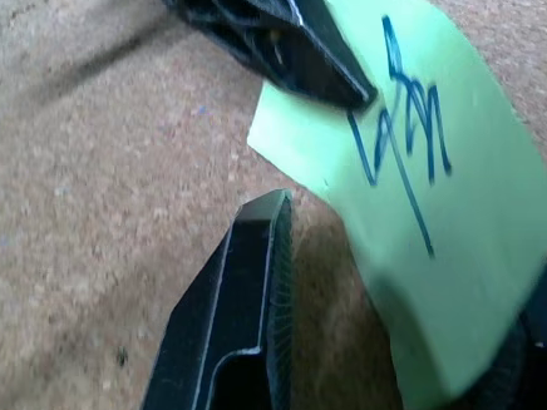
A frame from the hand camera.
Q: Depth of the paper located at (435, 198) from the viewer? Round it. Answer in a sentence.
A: The z-distance from the camera to the paper located at (435, 198) is 0.08 m.
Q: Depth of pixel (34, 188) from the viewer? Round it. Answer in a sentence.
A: The z-distance from the camera to pixel (34, 188) is 0.13 m.
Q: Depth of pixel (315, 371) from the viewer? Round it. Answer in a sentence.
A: The z-distance from the camera to pixel (315, 371) is 0.09 m.
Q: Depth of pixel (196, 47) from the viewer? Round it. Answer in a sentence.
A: The z-distance from the camera to pixel (196, 47) is 0.16 m.
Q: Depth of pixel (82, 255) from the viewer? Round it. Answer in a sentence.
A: The z-distance from the camera to pixel (82, 255) is 0.12 m.
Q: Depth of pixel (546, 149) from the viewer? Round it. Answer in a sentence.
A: The z-distance from the camera to pixel (546, 149) is 0.11 m.
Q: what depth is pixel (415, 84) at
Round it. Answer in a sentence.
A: The camera is separated from pixel (415, 84) by 0.08 m.
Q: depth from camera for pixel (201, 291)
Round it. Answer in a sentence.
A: The z-distance from the camera to pixel (201, 291) is 0.07 m.
